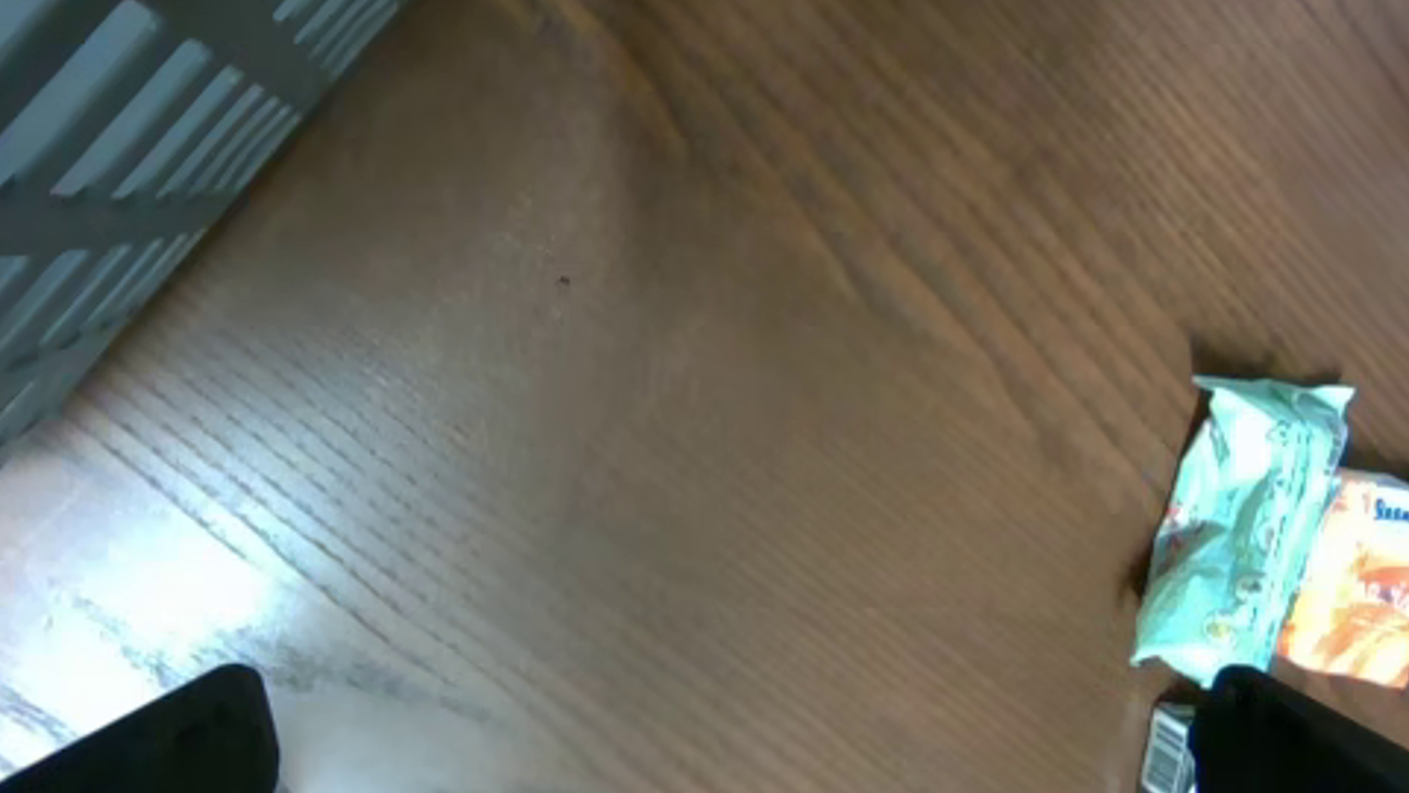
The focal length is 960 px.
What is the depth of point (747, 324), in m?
0.312
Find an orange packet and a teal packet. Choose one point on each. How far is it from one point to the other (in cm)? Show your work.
Orange packet: pixel (1375, 565), depth ≈ 34.9 cm
Teal packet: pixel (1257, 471), depth ≈ 33.1 cm
Gap across the image ≈ 6.6 cm
Depth gap = 34.9 - 33.1 = 1.8 cm
Straight-line distance = sqrt(gap across the image^2 + depth gap^2) = sqrt(6.6^2 + 1.8^2) = 6.8 cm
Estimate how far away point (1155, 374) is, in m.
0.350
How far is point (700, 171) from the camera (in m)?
0.303
